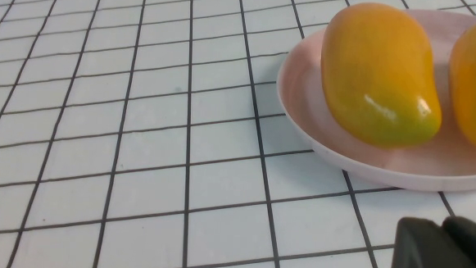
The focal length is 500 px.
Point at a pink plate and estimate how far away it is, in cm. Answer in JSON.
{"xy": [447, 164], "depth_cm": 29.5}
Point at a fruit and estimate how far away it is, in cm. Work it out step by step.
Pixel: (376, 52)
Edge pixels: (323, 84), (432, 67)
Span in the image = √((432 - 323)² + (84 - 67)²) = 110 px
Real span ≈ 6.3 cm
Depth = focal length × real span / span in the image = 500 × 6.3 / 110 = 28.6 cm
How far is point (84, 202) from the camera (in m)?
0.305
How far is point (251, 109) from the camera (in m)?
0.357
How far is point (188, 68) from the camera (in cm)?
40.5
